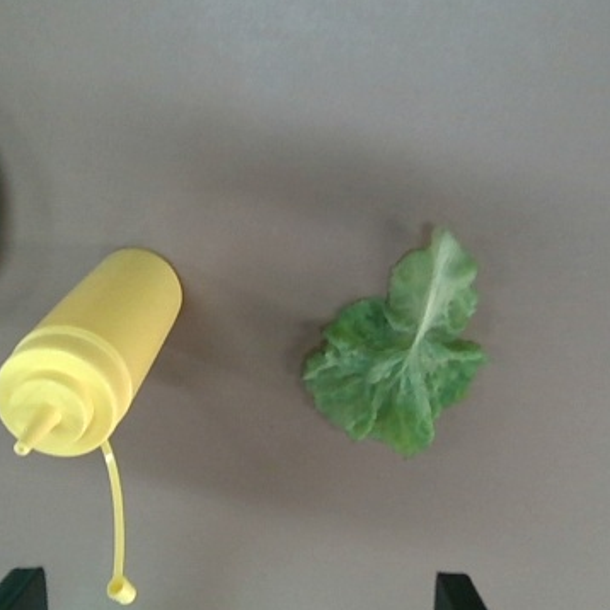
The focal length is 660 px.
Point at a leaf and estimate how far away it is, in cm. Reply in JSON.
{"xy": [394, 362], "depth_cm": 46.4}
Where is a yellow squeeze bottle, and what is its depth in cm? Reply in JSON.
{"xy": [69, 382], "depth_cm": 30.7}
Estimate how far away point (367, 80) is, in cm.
40.3
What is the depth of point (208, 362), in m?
0.49
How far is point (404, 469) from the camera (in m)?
0.52
